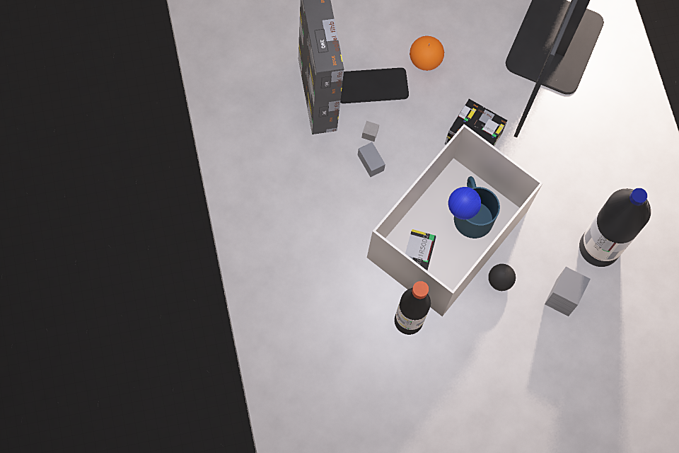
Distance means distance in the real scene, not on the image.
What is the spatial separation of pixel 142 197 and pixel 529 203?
1194 mm

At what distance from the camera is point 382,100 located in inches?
108.41

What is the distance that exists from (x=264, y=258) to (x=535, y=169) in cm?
61.9

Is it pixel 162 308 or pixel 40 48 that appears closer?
pixel 162 308

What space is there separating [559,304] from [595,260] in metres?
0.131

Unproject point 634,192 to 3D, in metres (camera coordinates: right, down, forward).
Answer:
(0.557, -0.063, 2.375)

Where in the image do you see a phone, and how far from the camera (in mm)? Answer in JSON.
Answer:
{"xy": [374, 85], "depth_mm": 2757}

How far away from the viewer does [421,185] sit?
259.6 cm

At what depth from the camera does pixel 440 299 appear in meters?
2.519

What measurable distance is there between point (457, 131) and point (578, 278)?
1.263ft

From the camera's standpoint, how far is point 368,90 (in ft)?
9.034

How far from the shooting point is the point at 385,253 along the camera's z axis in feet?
8.306

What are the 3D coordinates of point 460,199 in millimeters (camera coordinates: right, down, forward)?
(242, -53, 2527)

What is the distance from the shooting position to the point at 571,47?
2809 mm

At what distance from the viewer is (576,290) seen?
2.539 m

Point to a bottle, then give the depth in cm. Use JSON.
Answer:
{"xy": [615, 226], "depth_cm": 243.9}

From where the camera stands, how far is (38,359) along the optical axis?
125.55 inches

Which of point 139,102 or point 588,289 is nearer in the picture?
point 588,289

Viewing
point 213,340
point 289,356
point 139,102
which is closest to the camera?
point 289,356
